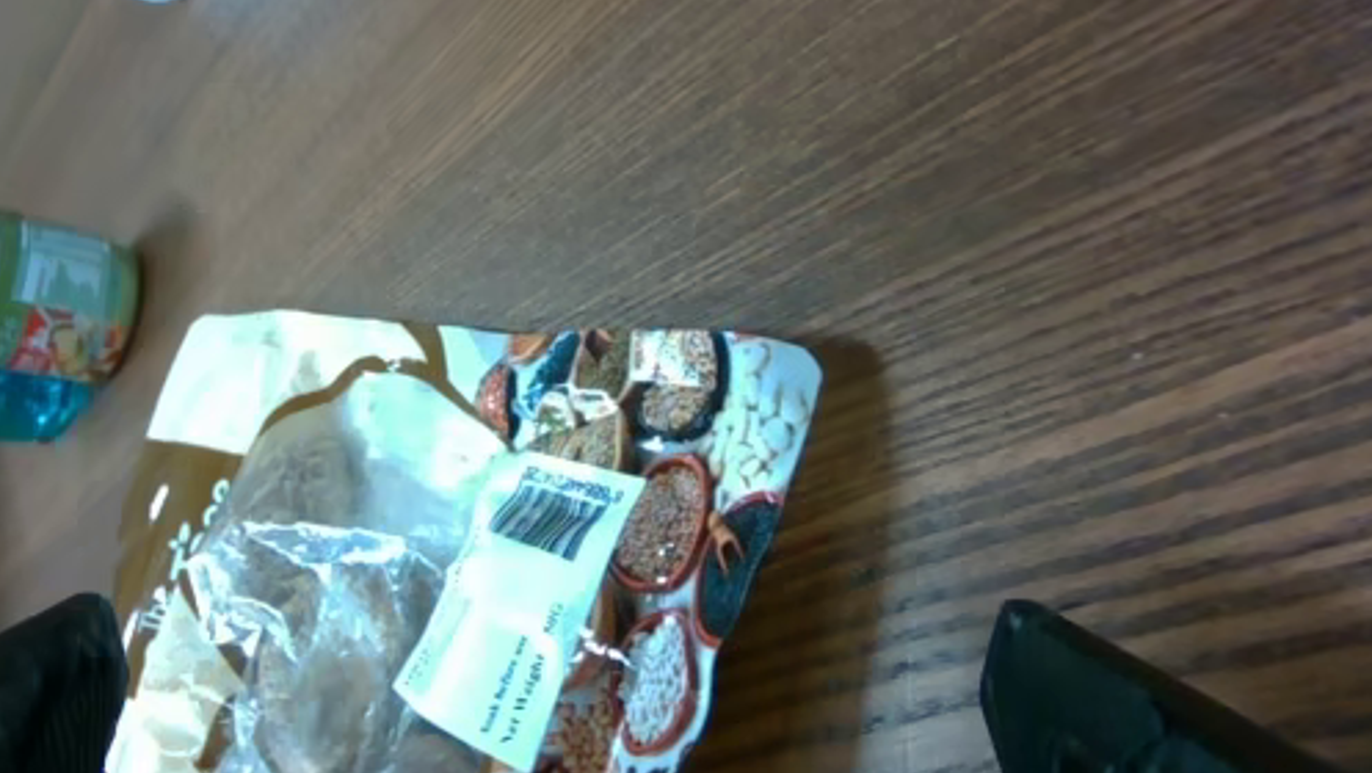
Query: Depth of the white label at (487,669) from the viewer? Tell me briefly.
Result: Depth: 14.4 cm.
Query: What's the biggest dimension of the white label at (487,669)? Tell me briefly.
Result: Looks like 4.8 cm.
